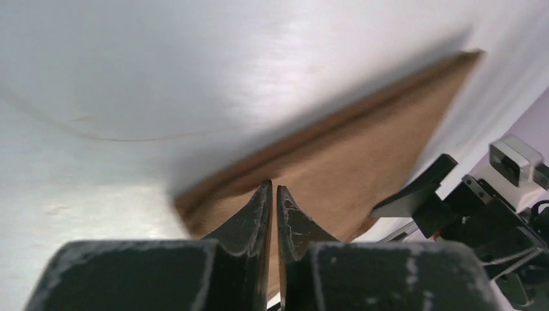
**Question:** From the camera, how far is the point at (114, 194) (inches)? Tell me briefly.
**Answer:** Close to 4.3 in.

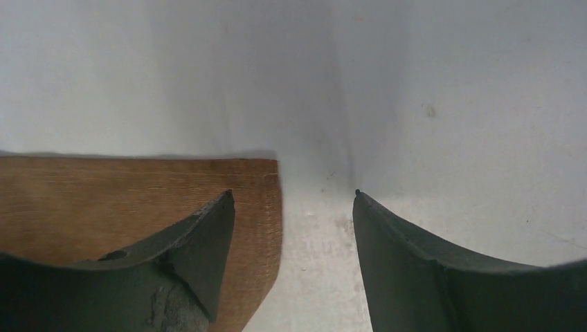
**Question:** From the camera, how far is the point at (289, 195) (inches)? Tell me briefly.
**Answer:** Close to 6.3 in.

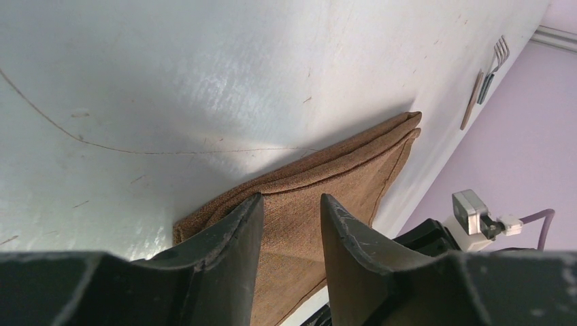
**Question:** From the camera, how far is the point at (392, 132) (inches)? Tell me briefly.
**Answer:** Close to 9.4 in.

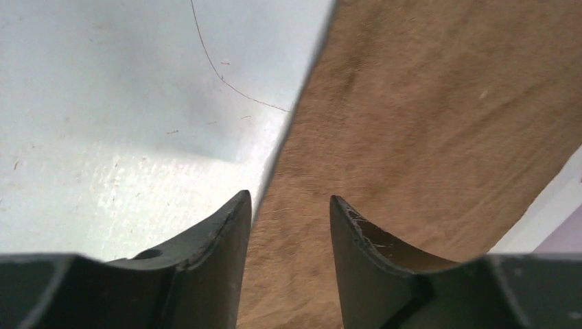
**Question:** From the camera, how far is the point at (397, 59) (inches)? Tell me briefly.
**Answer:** Close to 6.8 in.

